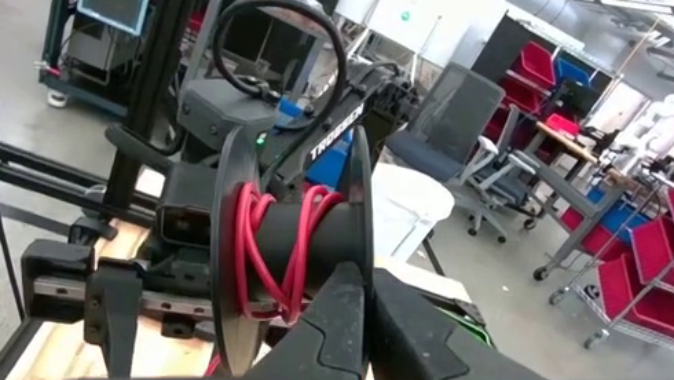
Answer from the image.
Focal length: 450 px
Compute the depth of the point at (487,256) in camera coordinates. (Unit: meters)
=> 3.446 meters
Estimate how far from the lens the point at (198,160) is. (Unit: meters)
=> 0.316 meters
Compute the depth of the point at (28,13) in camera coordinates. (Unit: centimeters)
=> 334.7 centimeters
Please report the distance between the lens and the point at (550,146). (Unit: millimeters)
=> 4122 millimeters
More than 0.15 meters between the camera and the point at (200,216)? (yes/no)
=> yes
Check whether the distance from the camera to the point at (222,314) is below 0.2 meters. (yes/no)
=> yes
